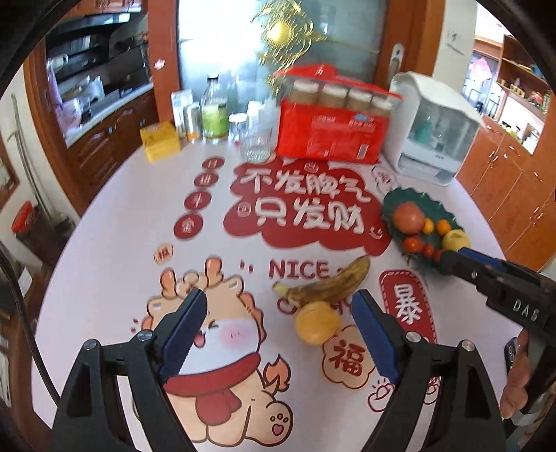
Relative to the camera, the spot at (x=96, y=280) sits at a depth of 0.268m.
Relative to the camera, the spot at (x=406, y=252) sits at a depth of 0.352m.
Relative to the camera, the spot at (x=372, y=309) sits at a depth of 0.091m.
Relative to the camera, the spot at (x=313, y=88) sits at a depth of 0.373m.
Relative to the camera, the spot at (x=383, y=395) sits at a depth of 0.198m.
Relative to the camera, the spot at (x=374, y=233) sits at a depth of 0.375m.
